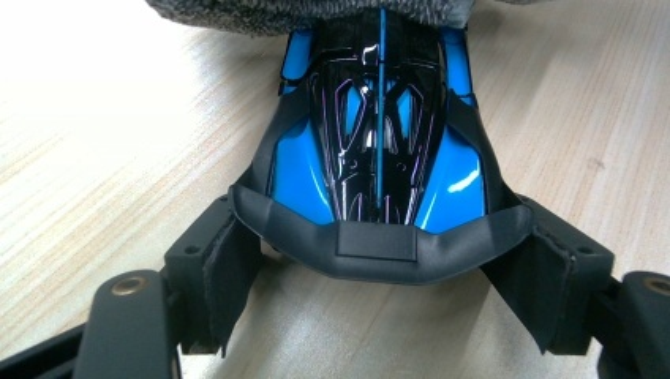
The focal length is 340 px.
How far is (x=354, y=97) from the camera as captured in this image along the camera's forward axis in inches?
3.39

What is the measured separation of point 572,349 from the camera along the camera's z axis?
6.6cm

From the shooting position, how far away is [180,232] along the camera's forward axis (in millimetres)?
112

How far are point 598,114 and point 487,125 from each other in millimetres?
48

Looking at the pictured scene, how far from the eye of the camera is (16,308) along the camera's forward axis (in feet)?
0.326

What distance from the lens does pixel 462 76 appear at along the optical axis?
0.096 meters

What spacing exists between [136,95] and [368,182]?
0.386 ft

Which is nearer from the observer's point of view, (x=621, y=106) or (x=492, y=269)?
(x=492, y=269)

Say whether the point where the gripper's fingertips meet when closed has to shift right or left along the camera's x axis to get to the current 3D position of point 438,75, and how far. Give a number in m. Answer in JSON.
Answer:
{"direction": "right", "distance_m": 0.018}

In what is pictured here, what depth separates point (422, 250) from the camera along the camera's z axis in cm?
6.5

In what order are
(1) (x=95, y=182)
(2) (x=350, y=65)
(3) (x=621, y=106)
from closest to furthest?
(2) (x=350, y=65), (1) (x=95, y=182), (3) (x=621, y=106)

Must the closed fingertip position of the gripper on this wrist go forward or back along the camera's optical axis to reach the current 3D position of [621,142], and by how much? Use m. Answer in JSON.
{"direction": "forward", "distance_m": 0.018}

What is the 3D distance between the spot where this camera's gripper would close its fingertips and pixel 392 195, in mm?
39

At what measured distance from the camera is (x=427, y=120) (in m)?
0.084

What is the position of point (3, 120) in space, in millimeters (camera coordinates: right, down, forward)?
(-131, -27, 134)

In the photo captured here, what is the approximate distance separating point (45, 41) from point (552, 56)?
23.5 cm

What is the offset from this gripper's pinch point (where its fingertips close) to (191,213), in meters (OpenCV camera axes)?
(-0.058, 0.001, 0.002)

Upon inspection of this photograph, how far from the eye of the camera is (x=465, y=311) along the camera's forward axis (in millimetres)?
100

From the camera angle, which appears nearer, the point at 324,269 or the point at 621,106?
the point at 324,269

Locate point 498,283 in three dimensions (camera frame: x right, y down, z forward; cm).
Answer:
(4.1, 2.3, 8.5)

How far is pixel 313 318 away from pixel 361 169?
0.048 m

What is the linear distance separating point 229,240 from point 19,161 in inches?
4.30

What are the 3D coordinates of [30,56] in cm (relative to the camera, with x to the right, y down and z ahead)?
(-13.7, -6.0, 15.4)

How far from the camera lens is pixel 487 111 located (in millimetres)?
139

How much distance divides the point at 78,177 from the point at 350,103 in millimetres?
104

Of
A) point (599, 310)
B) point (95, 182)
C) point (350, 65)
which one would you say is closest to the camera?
point (599, 310)

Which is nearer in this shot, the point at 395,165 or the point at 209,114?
the point at 395,165
